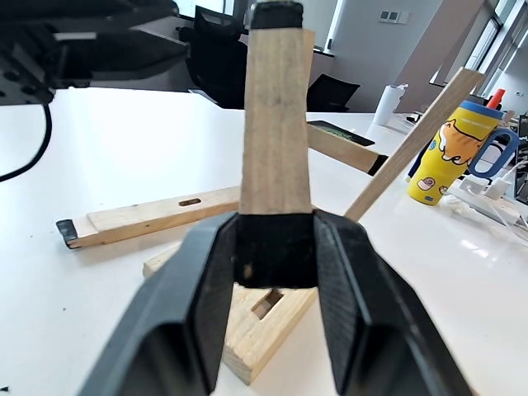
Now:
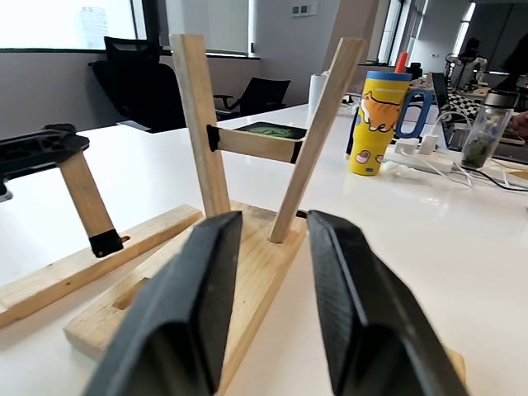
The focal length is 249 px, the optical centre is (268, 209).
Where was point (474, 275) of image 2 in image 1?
[516, 332]
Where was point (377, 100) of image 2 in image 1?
[459, 130]
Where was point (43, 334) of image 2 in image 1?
[122, 262]
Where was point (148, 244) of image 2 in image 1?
[213, 211]
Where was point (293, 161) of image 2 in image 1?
[371, 172]
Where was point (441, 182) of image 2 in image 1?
[502, 232]
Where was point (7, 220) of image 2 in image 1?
[96, 156]
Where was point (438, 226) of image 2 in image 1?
[489, 274]
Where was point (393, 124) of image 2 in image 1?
[468, 159]
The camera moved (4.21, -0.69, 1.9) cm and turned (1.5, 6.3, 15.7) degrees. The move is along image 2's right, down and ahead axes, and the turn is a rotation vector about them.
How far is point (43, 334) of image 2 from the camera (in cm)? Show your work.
Match in image 1: (122, 262)
Lens distortion: small
Corrected for the turn = (122, 262) rotated by (-1.5, -6.3, -15.7) degrees = (104, 317)
Parallax in x = 104 - 43 = 61 px
Pixels from centre = 104 - 268 = -164 px
Depth = (focal length * move right - pixels from centre * move ahead) / parallax = (249 * 4.21 - (-164) * 1.9) / 61 = (1048.29 - (-311.6)) / 61 = 1359.89 / 61 = 22.3 cm
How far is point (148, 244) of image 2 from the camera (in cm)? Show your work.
Match in image 1: (213, 211)
Lens distortion: small
Corrected for the turn = (213, 211) rotated by (-1.5, -6.3, -15.7) degrees = (187, 237)
Parallax in x = 187 - 148 = 39 px
Pixels from centre = 187 - 268 = -81 px
Depth = (focal length * move right - pixels from centre * move ahead) / parallax = (249 * 4.21 - (-81) * 1.9) / 39 = (1048.29 - (-153.9)) / 39 = 1202.19 / 39 = 30.8 cm
